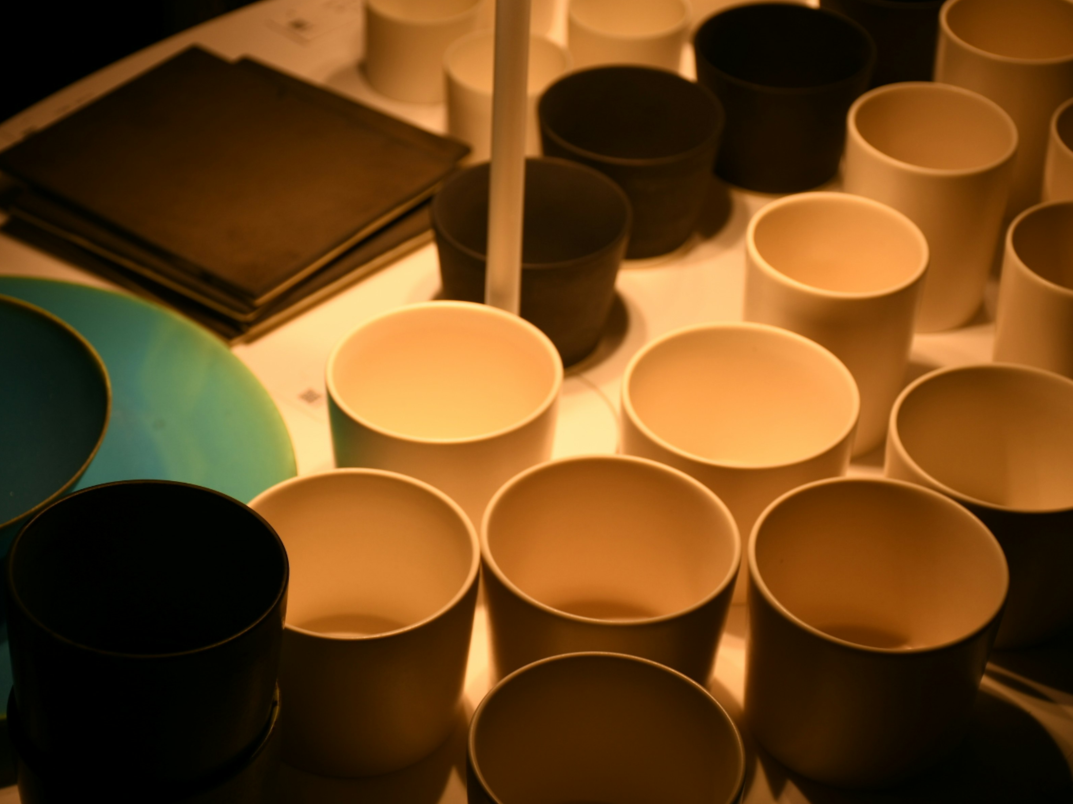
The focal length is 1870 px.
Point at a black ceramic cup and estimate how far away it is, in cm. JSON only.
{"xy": [145, 630], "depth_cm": 59.4}
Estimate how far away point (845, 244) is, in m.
0.822
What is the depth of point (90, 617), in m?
0.583
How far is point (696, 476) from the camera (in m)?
0.674
